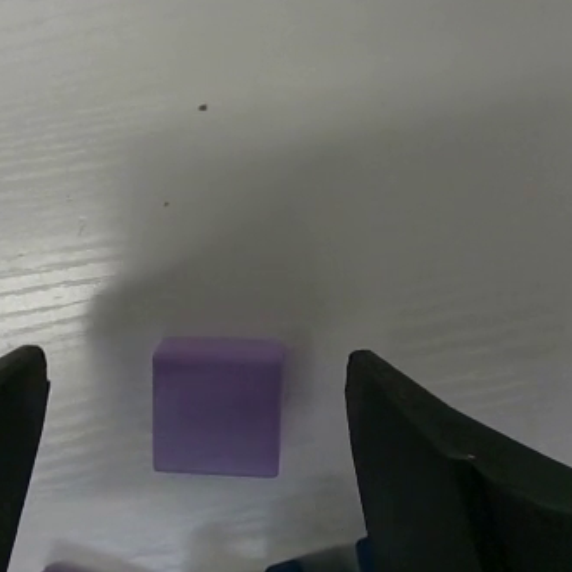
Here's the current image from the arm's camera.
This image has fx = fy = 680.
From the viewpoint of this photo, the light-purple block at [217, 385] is 15.4 cm away.
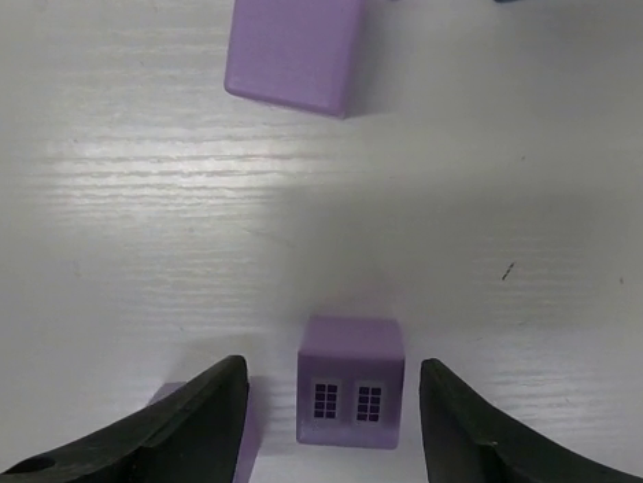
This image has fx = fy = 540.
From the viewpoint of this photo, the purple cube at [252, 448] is 18.0 cm away.
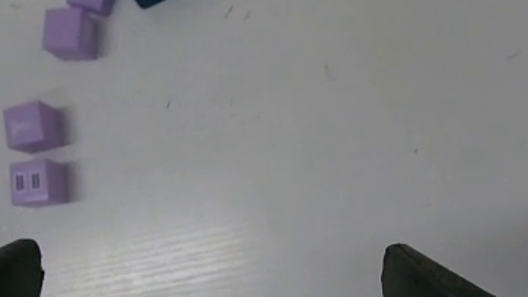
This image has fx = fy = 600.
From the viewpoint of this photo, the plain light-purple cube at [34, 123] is 41.9 cm away.
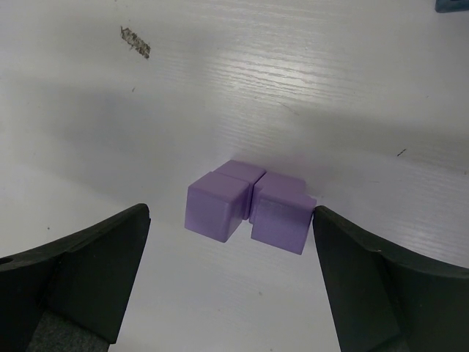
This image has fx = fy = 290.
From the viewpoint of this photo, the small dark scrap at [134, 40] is 21.9 cm away.
